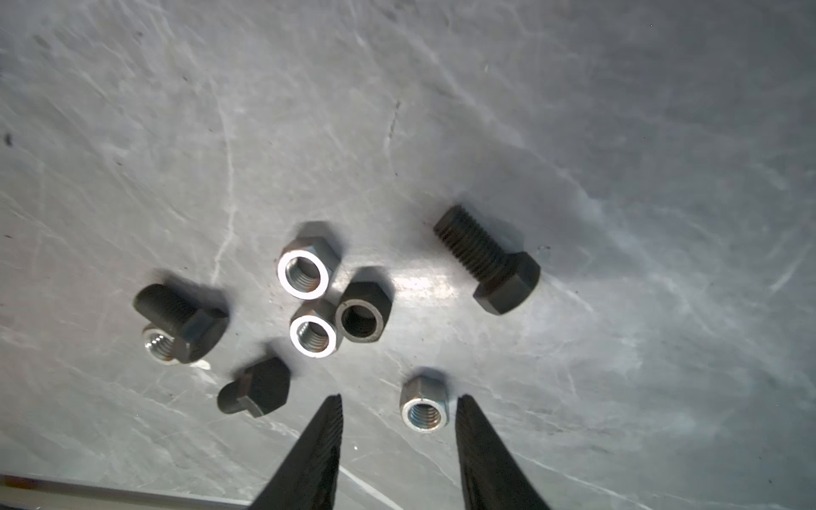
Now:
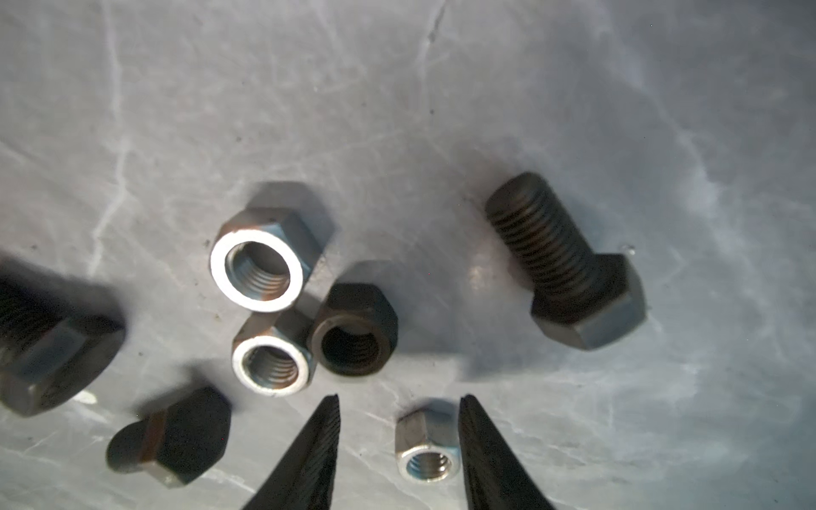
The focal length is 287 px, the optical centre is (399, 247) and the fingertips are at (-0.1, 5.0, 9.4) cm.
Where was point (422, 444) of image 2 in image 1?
[417, 398]
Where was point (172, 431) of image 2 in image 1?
[256, 381]
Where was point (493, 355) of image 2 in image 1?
[465, 332]
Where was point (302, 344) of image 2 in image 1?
[331, 321]
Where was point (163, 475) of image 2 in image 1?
[252, 406]
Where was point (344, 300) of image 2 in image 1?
[354, 291]
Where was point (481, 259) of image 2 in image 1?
[442, 262]
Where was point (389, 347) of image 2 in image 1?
[383, 320]
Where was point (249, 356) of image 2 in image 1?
[300, 329]
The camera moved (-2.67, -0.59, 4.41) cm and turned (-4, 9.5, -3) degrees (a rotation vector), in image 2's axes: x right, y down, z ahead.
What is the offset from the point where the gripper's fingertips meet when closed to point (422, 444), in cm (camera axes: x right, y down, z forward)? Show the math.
Match in image 1: (417, 398)
Lens distortion: small
With the camera's turn undone = (417, 398) rotated by (4, -9.5, 3) degrees = (362, 373)
Disparity in y = 373 - 444 = -71 px
Pixels from centre = 373 - 247 = 126 px
Depth = (focal length * move down - pixels from centre * move ahead) / disparity = (287 * (-0.59) - 126 * 4.41) / (-71) = (-169.33 - 555.66) / (-71) = -724.99 / (-71) = 10.2 cm
Right of the camera ~ 0.8 cm
Down from the camera ~ 6.6 cm
Offset = (right, down, depth) - fingertips = (0.8, 6.6, 10.2) - (-0.1, 5.0, 9.4) = (0.9, 1.6, 0.8) cm
Between the fingers? maybe
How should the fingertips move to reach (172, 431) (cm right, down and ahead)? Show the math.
Match in image 1: (256, 381)
Lens distortion: small
With the camera's turn undone = (256, 381) rotated by (4, -9.5, 3) degrees = (189, 361)
Disparity in y = 361 - 431 = -70 px
Pixels from centre = 361 - 247 = 114 px
Depth = (focal length * move down - pixels from centre * move ahead) / disparity = (287 * (-0.59) - 114 * 4.41) / (-70) = (-169.33 - 502.74) / (-70) = -672.07 / (-70) = 9.6 cm
Right of the camera ~ -7.6 cm
Down from the camera ~ 5.8 cm
Offset = (right, down, depth) - fingertips = (-7.6, 5.8, 9.6) - (-0.1, 5.0, 9.4) = (-7.5, 0.8, 0.2) cm
Between the fingers? no
